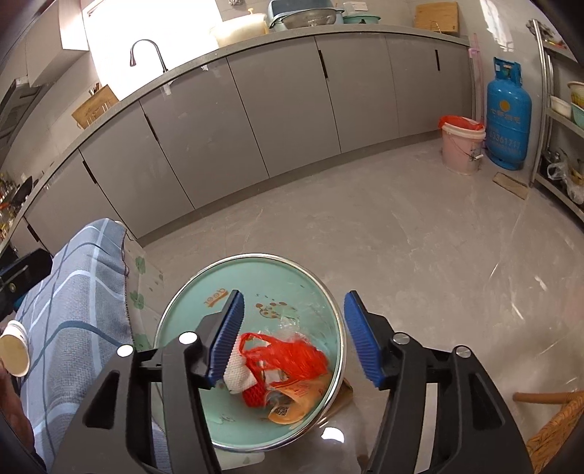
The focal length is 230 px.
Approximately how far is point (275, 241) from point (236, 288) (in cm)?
58.8

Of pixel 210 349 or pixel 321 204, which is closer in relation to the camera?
pixel 210 349

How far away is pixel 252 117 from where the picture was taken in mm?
889

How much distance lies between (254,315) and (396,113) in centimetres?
125.3

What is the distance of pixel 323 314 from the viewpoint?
0.837 ft

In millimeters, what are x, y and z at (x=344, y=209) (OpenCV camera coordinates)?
(213, -125, 915)

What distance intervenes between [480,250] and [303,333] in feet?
2.285

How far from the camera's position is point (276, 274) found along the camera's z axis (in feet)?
0.853

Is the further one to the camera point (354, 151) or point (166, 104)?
point (354, 151)

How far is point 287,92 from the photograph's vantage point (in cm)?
84.8

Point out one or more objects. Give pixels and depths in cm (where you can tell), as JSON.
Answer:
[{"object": "red plastic bag", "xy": [288, 356], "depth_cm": 27.4}, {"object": "blue checked tablecloth", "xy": [73, 292]}, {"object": "mint-green trash bin", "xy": [189, 302], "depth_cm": 26.1}, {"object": "orange packet", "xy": [292, 404]}, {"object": "wicker chair", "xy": [554, 422]}, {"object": "paper cup", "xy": [12, 349]}]

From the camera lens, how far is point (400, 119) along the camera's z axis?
1055 millimetres

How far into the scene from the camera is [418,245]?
26.89 inches

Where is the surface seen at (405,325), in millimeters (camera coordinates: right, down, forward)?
(300, 228, 517)

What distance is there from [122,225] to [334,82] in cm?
103.2

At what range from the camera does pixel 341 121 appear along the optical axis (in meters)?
1.000

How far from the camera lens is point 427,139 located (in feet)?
3.912

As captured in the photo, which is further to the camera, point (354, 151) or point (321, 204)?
point (354, 151)
